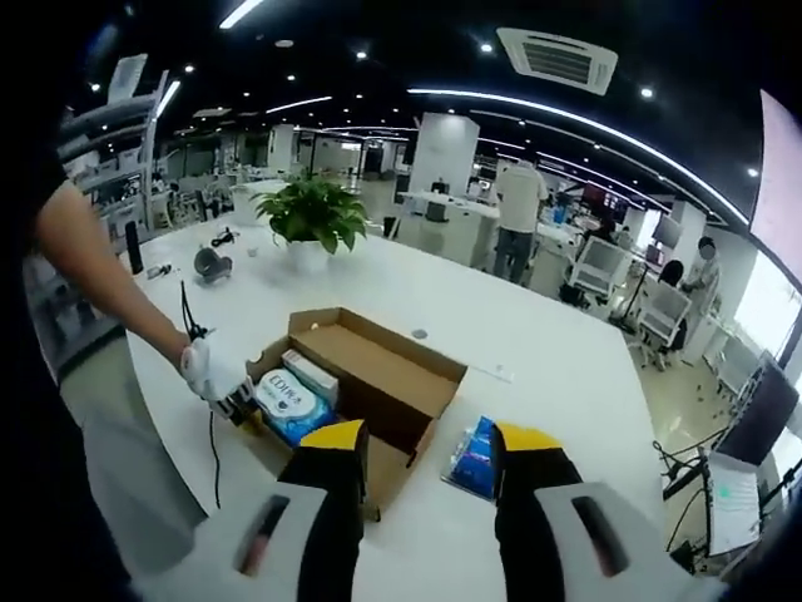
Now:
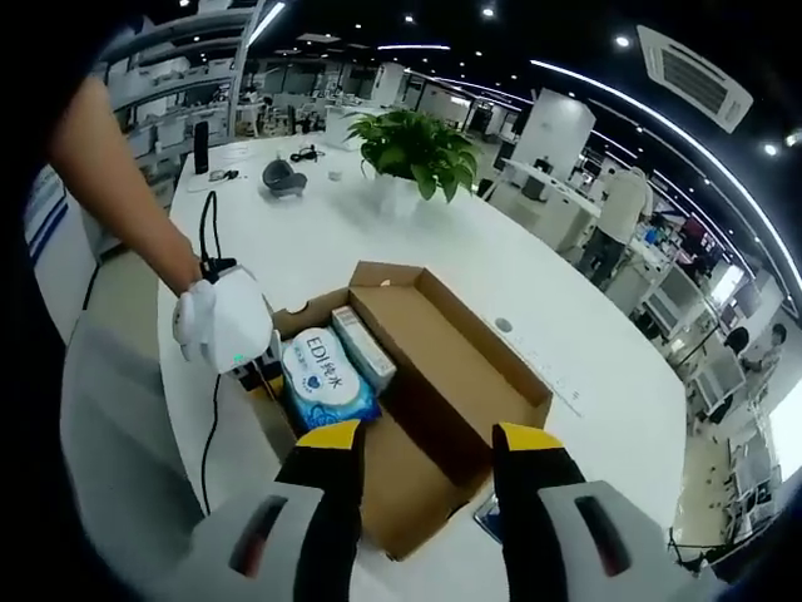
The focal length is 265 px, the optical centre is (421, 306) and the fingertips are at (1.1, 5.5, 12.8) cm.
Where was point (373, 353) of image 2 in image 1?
[318, 375]
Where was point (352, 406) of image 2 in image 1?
[315, 414]
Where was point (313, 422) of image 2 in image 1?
[291, 432]
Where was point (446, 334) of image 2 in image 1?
[371, 350]
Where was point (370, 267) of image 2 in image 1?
[300, 316]
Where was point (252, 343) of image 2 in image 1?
[236, 374]
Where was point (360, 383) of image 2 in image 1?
[315, 397]
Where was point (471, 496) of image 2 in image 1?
[420, 457]
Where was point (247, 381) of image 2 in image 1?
[235, 418]
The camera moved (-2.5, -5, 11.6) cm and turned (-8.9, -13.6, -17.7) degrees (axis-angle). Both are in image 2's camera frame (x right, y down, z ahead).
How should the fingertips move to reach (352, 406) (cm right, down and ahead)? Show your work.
Match in image 1: (315, 414)
Lens distortion: large, but it has little effect on this depth
Without the rotation = (315, 414) rotated by (8.9, 13.6, 17.7) degrees = (366, 340)
Shift in y = 340 - 406 = -66 px
Pixels from centre = 340 - 306 = 34 px
Depth = (focal length * move down - pixels from centre * move ahead) / shift = (265 * (-5) - 34 * 11.6) / (-66) = (-1325 - 394.4) / (-66) = -1719.4 / (-66) = 26.1 cm
Right of the camera: about -7.4 cm
Down from the camera: about 10.7 cm
Offset = (right, down, depth) - fingertips = (-7.4, 10.7, 26.1) - (1.1, 5.5, 12.8) = (-8.5, 5.2, 13.3) cm
Is that point where the fingertips would close? no
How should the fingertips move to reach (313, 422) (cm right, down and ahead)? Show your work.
Match in image 1: (291, 432)
Lens distortion: large, but it has little effect on this depth
Without the rotation = (291, 432) rotated by (8.9, 13.6, 17.7) degrees = (344, 347)
Shift in y = 347 - 422 = -75 px
Pixels from centre = 347 - 306 = 41 px
Depth = (focal length * move down - pixels from centre * move ahead) / shift = (265 * (-5) - 41 * 11.6) / (-75) = (-1325 - 475.6) / (-75) = -1800.6 / (-75) = 24.0 cm
Right of the camera: about -11.2 cm
Down from the camera: about 12.0 cm
Offset = (right, down, depth) - fingertips = (-11.2, 12.0, 24.0) - (1.1, 5.5, 12.8) = (-12.3, 6.5, 11.2) cm
Is that point where the fingertips would close? no
